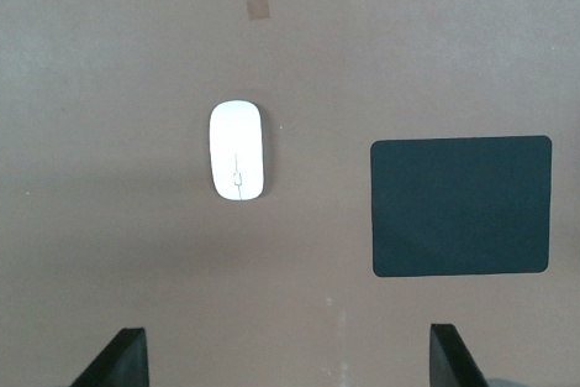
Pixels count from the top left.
Q: Relative to the TCP, is the white mouse at 236,123 off to the right? Yes or no?
A: no
Q: If the gripper moves 30 cm in the direction it points, is it still short of the white mouse at 236,123, or not? Yes or no?
A: yes
Q: How much do I need to move up or down, in my own frame, to center the gripper on the white mouse at 236,123 in centimeters?
A: up by 6.4 cm
